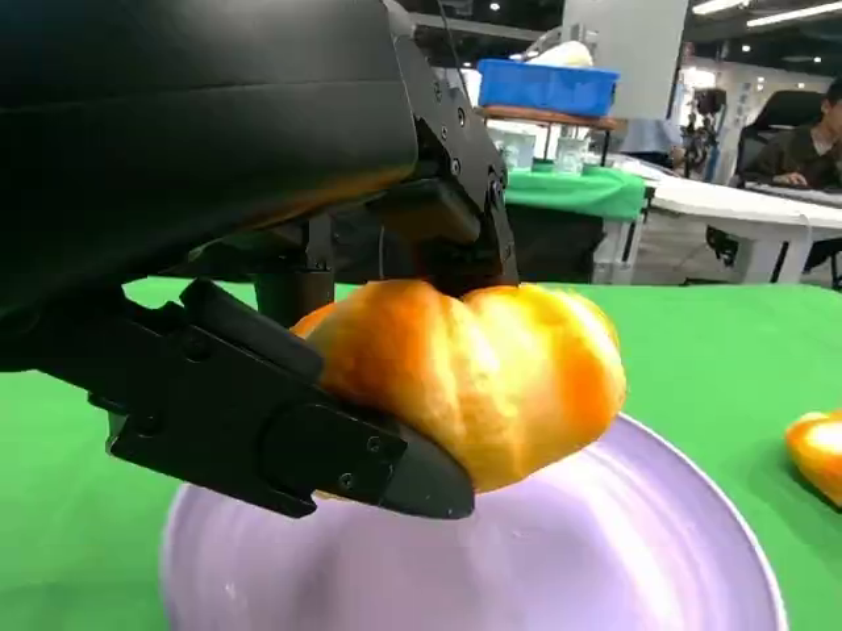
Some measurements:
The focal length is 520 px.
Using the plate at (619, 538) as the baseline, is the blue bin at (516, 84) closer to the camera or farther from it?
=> farther
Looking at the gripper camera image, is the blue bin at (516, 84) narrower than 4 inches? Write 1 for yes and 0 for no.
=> 1
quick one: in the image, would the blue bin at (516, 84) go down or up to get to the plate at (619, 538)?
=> down
